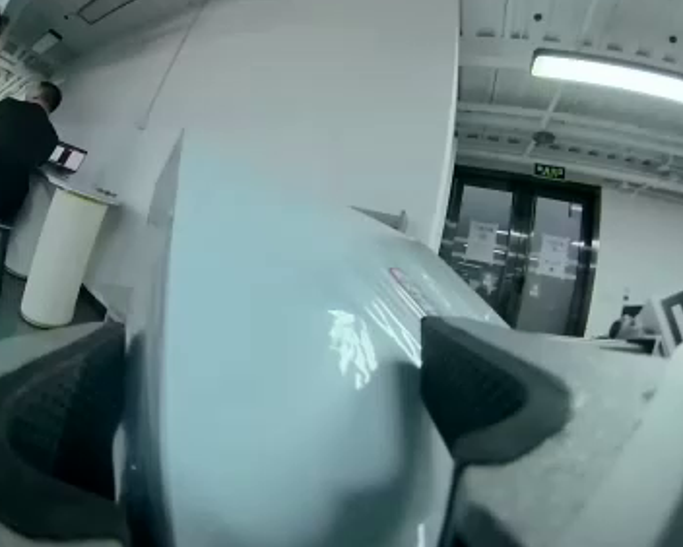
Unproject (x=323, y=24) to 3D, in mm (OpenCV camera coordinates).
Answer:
(-46, -1340, 1224)

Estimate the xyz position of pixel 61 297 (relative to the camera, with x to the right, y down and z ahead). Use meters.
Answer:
(-1.455, 0.234, 1.173)

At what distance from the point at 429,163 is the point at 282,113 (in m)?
0.749

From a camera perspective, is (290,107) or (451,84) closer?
(451,84)

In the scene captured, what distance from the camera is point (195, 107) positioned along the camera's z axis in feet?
4.716

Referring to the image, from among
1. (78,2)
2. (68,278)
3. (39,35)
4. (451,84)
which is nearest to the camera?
(451,84)

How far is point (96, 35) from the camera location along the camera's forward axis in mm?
1968

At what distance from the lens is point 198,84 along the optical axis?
1.455 meters

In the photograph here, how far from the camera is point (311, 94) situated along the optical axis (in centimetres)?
121.7

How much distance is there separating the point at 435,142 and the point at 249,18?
1.546m

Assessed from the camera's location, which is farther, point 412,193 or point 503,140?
point 503,140

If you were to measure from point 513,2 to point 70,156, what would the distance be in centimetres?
328.6

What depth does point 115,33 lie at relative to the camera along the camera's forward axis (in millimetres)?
1953

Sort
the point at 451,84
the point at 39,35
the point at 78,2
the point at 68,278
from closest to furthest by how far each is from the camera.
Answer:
the point at 451,84
the point at 68,278
the point at 78,2
the point at 39,35

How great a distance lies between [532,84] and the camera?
2.013m

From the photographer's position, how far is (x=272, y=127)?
1264mm

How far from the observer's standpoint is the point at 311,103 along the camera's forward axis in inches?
47.73

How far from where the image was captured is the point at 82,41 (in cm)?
205.7

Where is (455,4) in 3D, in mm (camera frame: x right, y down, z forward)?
(634, -1238, 1031)

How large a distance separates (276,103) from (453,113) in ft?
2.778

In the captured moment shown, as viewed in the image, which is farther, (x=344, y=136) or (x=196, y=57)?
(x=196, y=57)

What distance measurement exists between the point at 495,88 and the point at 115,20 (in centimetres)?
399.3

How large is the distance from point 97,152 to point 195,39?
1.258 metres
